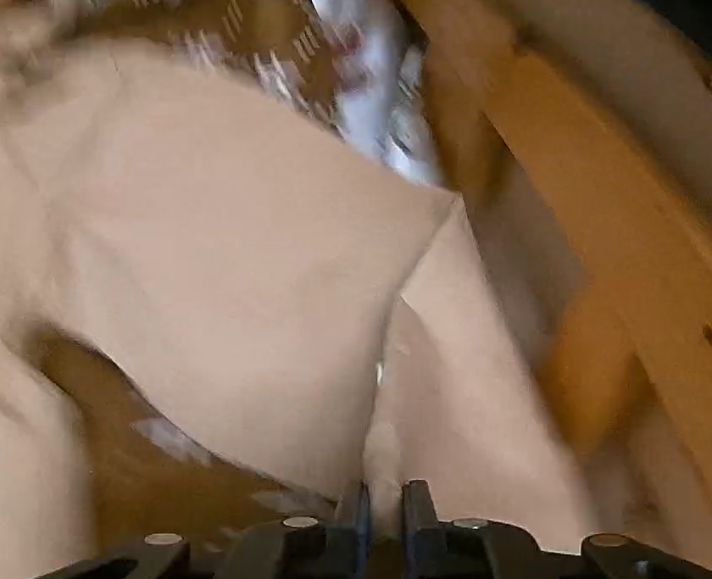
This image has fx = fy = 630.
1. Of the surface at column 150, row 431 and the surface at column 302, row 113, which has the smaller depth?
the surface at column 150, row 431
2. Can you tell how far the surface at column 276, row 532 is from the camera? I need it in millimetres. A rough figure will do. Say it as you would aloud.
ninety-three millimetres
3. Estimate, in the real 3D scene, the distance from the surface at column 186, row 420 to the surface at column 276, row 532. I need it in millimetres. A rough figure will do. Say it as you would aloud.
one hundred eighty-two millimetres
